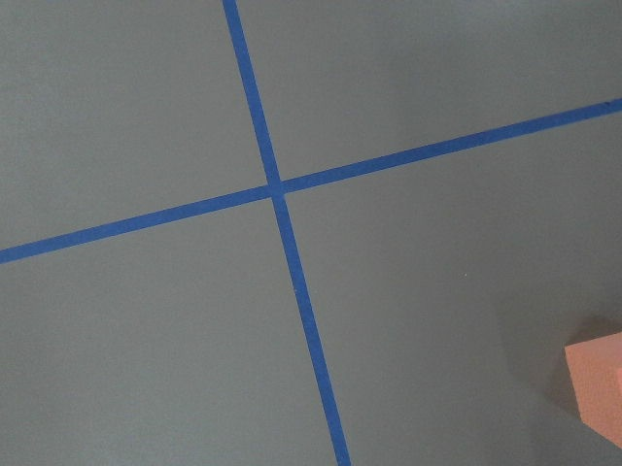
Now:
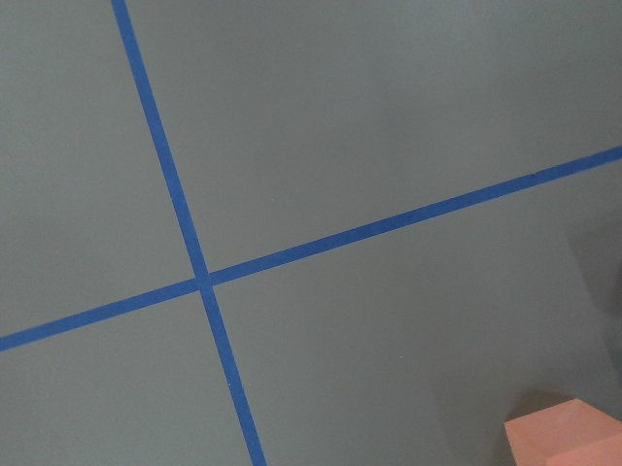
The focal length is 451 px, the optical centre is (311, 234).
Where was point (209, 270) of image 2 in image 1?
[281, 178]
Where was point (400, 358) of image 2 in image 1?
[465, 276]
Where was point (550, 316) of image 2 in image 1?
[617, 245]
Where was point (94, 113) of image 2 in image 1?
[178, 18]
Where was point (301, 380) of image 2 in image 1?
[366, 291]
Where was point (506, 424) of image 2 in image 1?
[567, 348]
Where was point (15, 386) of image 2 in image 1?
[89, 279]
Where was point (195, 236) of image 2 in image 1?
[270, 144]
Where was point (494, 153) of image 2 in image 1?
[570, 79]
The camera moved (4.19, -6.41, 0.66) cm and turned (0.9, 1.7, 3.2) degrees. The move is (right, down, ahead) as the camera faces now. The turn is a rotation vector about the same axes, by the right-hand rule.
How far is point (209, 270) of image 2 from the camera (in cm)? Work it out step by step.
In image 1: (281, 178)
Lens distortion: small
Without the rotation = (281, 178) rotated by (-0.9, -1.7, -3.2) degrees = (265, 187)
Parallax in y = 187 - 270 = -83 px
Pixels from centre = 187 - 234 = -47 px
Depth = (focal length × move down - pixels from centre × move ahead) / parallax = (451 × (-6.41) - (-47) × 0.66) / (-83) = (-2890.91 - (-31.02)) / (-83) = -2859.89 / (-83) = 34.5 cm
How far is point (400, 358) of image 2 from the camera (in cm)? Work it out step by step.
In image 1: (465, 276)
Lens distortion: small
Without the rotation = (465, 276) rotated by (-0.9, -1.7, -3.2) degrees = (453, 274)
Parallax in y = 274 - 358 = -84 px
Pixels from centre = 274 - 234 = 40 px
Depth = (focal length × move down - pixels from centre × move ahead) / parallax = (451 × (-6.41) - 40 × 0.66) / (-84) = (-2890.91 - 26.4) / (-84) = -2917.31 / (-84) = 34.7 cm
